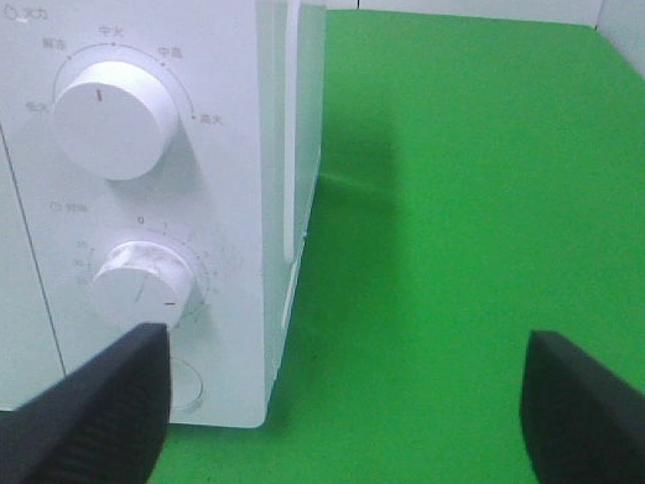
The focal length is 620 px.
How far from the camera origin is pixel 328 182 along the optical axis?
0.52 m

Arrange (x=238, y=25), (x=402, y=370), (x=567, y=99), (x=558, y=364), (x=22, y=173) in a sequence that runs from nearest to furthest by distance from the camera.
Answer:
(x=558, y=364) → (x=238, y=25) → (x=22, y=173) → (x=402, y=370) → (x=567, y=99)

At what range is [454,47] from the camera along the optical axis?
78.0cm

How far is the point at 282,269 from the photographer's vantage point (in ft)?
1.07

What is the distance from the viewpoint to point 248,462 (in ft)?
1.03

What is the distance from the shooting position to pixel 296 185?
339 millimetres

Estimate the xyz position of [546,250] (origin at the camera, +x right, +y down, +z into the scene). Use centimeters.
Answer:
(16.2, 0.6, 44.2)

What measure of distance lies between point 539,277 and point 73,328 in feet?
0.95

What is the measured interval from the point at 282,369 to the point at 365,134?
0.29m

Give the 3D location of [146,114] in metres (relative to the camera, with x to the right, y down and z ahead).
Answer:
(-0.057, -0.041, 0.201)

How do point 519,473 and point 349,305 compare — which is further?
point 349,305

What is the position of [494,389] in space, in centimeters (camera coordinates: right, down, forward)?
(9.5, 8.1, 34.4)

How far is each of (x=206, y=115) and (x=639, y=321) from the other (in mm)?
308

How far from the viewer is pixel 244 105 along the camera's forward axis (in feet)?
0.70

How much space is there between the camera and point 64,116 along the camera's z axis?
0.667 feet

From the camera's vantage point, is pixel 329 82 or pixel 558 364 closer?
pixel 558 364

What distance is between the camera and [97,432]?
0.287 ft

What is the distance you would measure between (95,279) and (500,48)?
0.67 m

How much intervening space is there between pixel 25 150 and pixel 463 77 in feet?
1.85

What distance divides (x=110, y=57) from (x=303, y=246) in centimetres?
25.5

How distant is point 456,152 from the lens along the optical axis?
557 mm

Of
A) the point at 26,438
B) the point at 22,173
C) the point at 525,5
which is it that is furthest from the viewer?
the point at 525,5

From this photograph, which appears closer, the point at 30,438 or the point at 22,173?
the point at 30,438
